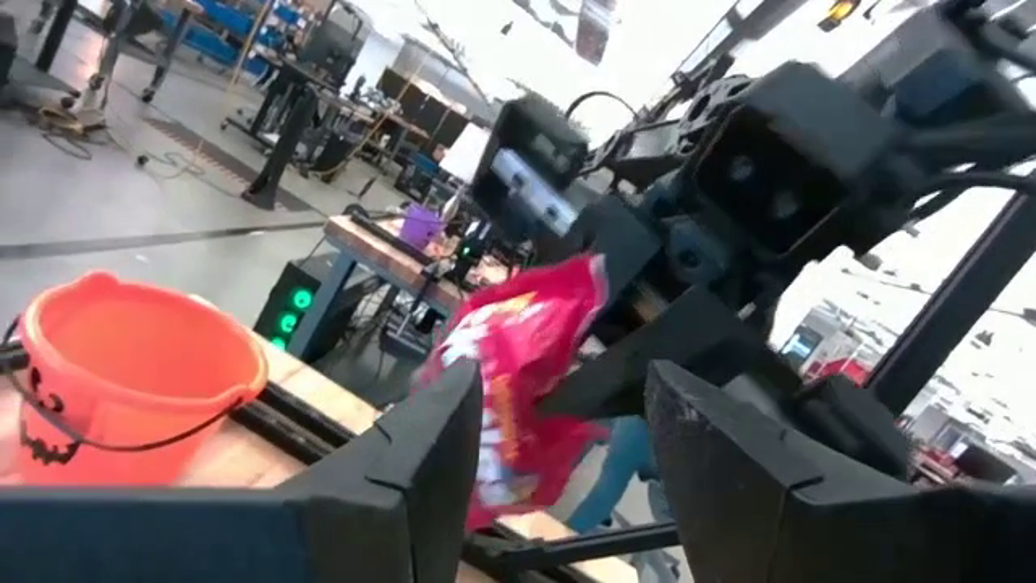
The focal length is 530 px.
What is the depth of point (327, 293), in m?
1.695
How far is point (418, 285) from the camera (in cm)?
162.6
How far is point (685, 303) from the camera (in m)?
0.166
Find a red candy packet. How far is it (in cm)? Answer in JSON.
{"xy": [520, 324], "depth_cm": 13.8}
